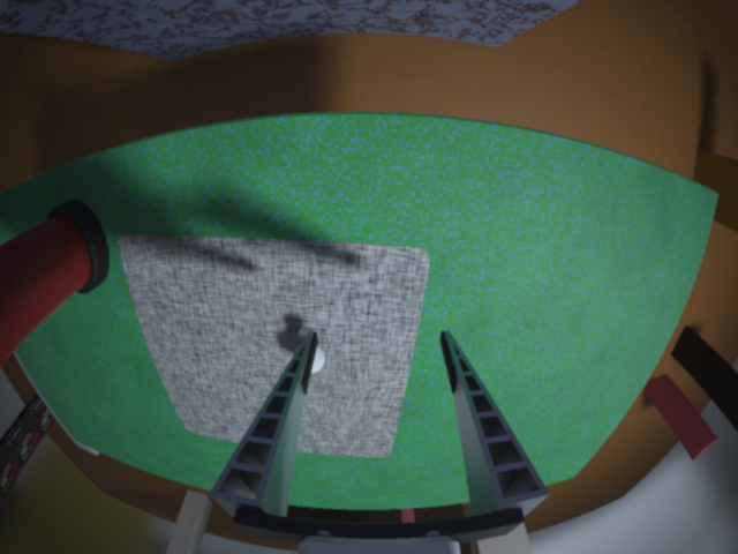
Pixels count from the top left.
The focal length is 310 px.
<question>fingers to pixel (x=99, y=321) how far
Reply in plain English.</question>
<answer>30.7 cm away.</answer>
<question>fingers to pixel (x=241, y=332) how far
Reply in plain English.</question>
<answer>13.1 cm away.</answer>
<question>fingers to pixel (x=218, y=270) how far
Reply in plain English.</question>
<answer>13.3 cm away.</answer>
